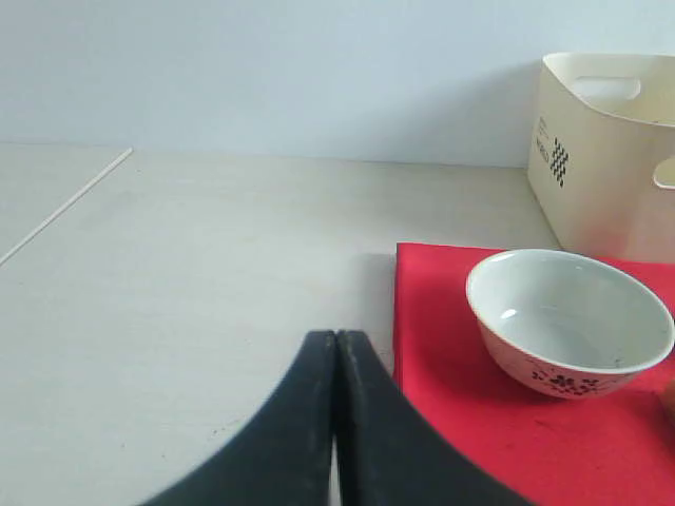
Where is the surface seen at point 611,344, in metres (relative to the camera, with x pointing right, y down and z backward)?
(0.189, 0.079, -0.359)

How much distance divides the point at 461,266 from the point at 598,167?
14.0 centimetres

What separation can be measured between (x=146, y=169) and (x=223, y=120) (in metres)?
0.12

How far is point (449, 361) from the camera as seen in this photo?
36.5cm

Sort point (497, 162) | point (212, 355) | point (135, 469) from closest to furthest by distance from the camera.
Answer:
point (135, 469), point (212, 355), point (497, 162)

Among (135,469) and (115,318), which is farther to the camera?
(115,318)

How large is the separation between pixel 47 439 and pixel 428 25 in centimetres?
53.2

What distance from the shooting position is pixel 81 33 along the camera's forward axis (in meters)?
0.65

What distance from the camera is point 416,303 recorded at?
41.8 cm

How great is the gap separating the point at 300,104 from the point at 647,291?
0.45 m

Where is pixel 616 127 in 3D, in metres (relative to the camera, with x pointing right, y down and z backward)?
(0.218, -0.080, -0.408)

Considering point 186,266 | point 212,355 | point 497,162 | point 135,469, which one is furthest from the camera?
point 497,162

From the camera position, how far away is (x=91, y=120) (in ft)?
2.34

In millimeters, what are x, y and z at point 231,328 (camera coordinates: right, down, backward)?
(-83, 78, -412)

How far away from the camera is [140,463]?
31.7 centimetres

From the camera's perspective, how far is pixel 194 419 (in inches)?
13.45

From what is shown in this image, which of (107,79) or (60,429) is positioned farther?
(107,79)

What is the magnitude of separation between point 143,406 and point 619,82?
59.2cm

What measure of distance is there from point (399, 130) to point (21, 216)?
1.453 feet

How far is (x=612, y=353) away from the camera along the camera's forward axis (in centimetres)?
35.5

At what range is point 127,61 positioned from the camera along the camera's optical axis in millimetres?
661

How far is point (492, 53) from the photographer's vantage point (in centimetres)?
60.0

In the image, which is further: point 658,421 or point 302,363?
point 658,421
